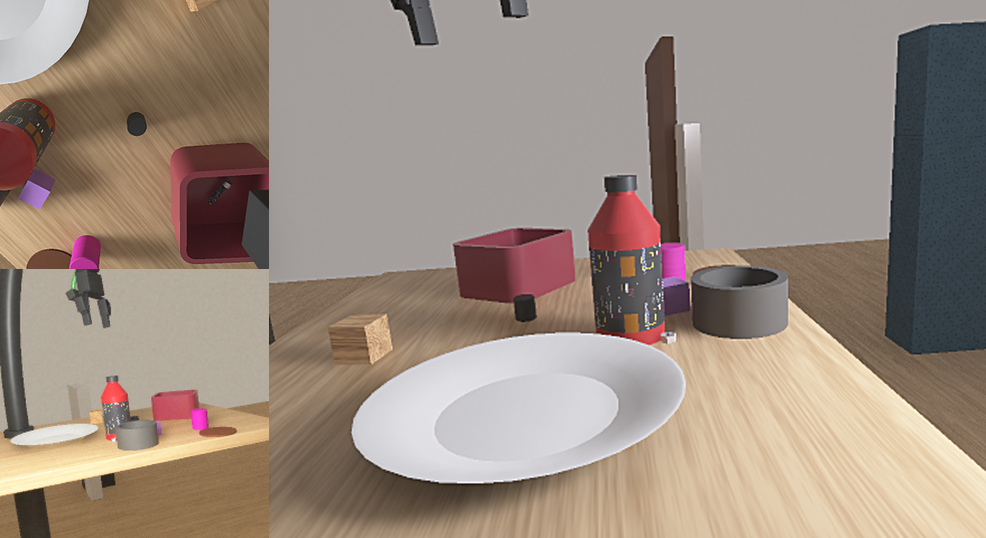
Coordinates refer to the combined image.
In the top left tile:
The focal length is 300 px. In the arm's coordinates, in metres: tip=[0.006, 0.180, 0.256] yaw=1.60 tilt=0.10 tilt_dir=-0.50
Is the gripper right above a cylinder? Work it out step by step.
Cylinder: pixel (136, 124)
Where the gripper would land: (109, 70)
Error right in the image ~ 0.033 m
Error up in the image ~ -0.059 m
Image right, in the arm's axes = (cos(yaw), sin(yaw)) = (cos(1.60), sin(1.60)) = (-0.029, 1.000)
Image up, in the arm's axes = (-sin(yaw), cos(yaw)) = (-1.000, -0.029)
Move = error right * image right + error up * image up = 0.033 * (-0.029, 1.000) + (-0.059) * (-1.000, -0.029) = (0.058, 0.035) m
Goal = tip + move = (0.006, 0.180) + (0.058, 0.035) = (0.064, 0.215) m
Length of the move = sqrt(0.058**2 + 0.035**2) = 0.068 m
Lined up (within 0.02 m)? 0.068 >= 0.02, so no
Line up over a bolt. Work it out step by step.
Bolt: pixel (221, 190)
Where the gripper would land: (109, 70)
Error right in the image ~ 0.149 m
Error up in the image ~ -0.153 m
Image right, in the arm's axes = (cos(yaw), sin(yaw)) = (cos(1.60), sin(1.60)) = (-0.029, 1.000)
Image up, in the arm's axes = (-sin(yaw), cos(yaw)) = (-1.000, -0.029)
Move = error right * image right + error up * image up = 0.149 * (-0.029, 1.000) + (-0.153) * (-1.000, -0.029) = (0.149, 0.153) m
Goal = tip + move = (0.006, 0.180) + (0.149, 0.153) = (0.155, 0.333) m
Length of the move = sqrt(0.149**2 + 0.153**2) = 0.214 m
Lined up already (within 0.02 m)? 0.214 >= 0.02, so no
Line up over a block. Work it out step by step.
Block: pixel (36, 189)
Where the gripper would land: (109, 70)
Error right in the image ~ -0.092 m
Error up in the image ~ -0.146 m
Image right, in the arm's axes = (cos(yaw), sin(yaw)) = (cos(1.60), sin(1.60)) = (-0.029, 1.000)
Image up, in the arm's axes = (-sin(yaw), cos(yaw)) = (-1.000, -0.029)
Move = error right * image right + error up * image up = -0.092 * (-0.029, 1.000) + (-0.146) * (-1.000, -0.029) = (0.149, -0.088) m
Goal = tip + move = (0.006, 0.180) + (0.149, -0.088) = (0.155, 0.092) m
Length of the move = sqrt(0.149**2 + (-0.088)**2) = 0.173 m
Lined up already (within 0.02 m)? 0.173 >= 0.02, so no
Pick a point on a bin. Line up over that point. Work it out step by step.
Bin: pixel (228, 211)
Where the gripper would land: (109, 70)
Error right in the image ~ 0.167 m
Error up in the image ~ -0.194 m
Image right, in the arm's axes = (cos(yaw), sin(yaw)) = (cos(1.60), sin(1.60)) = (-0.029, 1.000)
Image up, in the arm's axes = (-sin(yaw), cos(yaw)) = (-1.000, -0.029)
Move = error right * image right + error up * image up = 0.167 * (-0.029, 1.000) + (-0.194) * (-1.000, -0.029) = (0.189, 0.173) m
Goal = tip + move = (0.006, 0.180) + (0.189, 0.173) = (0.195, 0.353) m
Length of the move = sqrt(0.189**2 + 0.173**2) = 0.256 m
Lined up already (within 0.02 m)? 0.256 >= 0.02, so no
